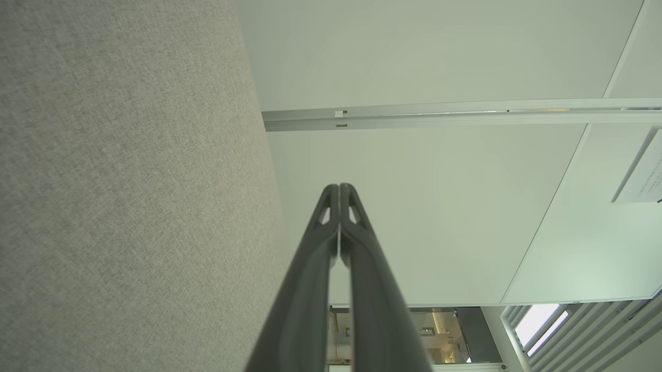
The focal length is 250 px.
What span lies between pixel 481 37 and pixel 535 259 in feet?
2.980

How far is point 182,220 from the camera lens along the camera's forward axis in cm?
21.0

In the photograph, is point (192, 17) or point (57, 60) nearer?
point (57, 60)

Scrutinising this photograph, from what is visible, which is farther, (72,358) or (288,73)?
(288,73)

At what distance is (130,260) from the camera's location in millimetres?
161

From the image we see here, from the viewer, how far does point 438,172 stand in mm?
825

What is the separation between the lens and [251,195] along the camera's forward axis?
1.146ft

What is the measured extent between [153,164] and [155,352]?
0.463 feet

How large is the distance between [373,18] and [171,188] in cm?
60.4

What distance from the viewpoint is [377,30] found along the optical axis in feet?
2.014

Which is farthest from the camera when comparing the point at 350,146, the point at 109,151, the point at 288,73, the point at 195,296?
the point at 350,146

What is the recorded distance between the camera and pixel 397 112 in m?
0.722

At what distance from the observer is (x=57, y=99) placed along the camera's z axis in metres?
0.120

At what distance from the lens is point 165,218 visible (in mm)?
192

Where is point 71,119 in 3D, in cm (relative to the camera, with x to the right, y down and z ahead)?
(-13.8, -2.9, 12.7)

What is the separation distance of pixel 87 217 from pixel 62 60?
3.33 inches

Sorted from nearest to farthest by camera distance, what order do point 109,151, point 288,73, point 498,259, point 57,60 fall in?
point 57,60 → point 109,151 → point 288,73 → point 498,259

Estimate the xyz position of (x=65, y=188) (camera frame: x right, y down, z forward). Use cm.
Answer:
(-13.9, 0.8, 12.5)

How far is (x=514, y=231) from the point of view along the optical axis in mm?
932

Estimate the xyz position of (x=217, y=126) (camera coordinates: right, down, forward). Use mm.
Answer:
(-121, -51, 267)

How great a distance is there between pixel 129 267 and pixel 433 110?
737mm

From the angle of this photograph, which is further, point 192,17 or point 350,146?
point 350,146

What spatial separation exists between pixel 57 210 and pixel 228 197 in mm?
168
